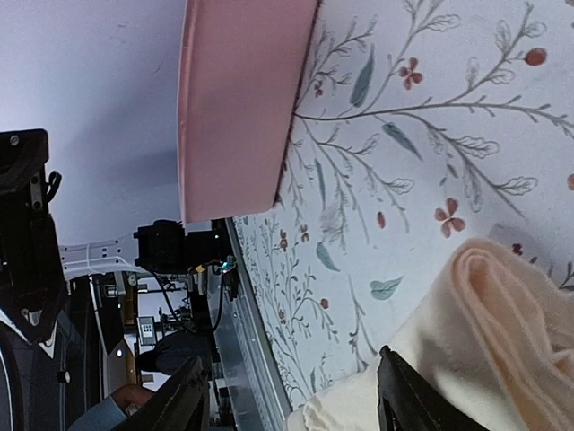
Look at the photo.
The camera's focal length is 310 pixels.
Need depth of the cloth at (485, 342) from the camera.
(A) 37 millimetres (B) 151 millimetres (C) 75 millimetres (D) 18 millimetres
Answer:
C
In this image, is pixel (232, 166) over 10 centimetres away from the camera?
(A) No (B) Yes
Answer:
B
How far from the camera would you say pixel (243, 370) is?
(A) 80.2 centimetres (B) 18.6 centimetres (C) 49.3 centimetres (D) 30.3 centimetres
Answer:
C
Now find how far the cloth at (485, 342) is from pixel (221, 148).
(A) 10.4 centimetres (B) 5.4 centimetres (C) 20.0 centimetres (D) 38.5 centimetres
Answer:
C
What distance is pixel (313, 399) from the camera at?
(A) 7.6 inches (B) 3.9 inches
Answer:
A
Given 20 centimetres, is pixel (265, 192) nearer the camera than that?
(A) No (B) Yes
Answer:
A
